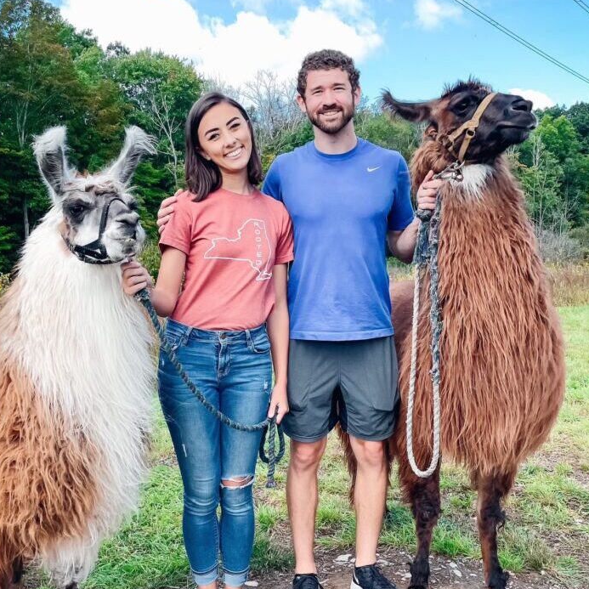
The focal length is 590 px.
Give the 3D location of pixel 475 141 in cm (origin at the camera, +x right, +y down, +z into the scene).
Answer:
(75, -63, 248)

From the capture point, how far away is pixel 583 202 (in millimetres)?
42086

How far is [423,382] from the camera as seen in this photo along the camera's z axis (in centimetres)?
254

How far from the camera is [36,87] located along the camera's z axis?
23.9 m

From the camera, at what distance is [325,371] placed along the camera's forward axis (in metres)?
2.53

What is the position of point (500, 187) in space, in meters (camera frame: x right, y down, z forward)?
(0.87, -0.45, 2.53)

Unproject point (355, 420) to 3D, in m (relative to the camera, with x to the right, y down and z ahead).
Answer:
(0.27, 0.55, 2.59)

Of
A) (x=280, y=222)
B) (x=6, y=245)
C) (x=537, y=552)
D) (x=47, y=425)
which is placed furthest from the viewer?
(x=6, y=245)

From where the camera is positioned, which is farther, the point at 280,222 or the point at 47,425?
the point at 280,222

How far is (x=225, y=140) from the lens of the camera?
2291 millimetres

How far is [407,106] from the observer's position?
281cm

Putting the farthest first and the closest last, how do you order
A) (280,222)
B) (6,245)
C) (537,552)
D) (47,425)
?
(6,245) → (537,552) → (280,222) → (47,425)

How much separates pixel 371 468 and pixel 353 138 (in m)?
1.46

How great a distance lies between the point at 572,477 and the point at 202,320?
351 centimetres

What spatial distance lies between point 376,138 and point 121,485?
32.0 metres

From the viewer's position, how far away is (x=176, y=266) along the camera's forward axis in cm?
225

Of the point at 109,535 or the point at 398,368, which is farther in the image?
the point at 398,368

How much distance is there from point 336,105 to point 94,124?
25460 mm

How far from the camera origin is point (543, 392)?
2.48m

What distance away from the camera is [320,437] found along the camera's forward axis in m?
2.59

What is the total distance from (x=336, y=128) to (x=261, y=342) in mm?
941

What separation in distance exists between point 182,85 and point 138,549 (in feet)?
97.8
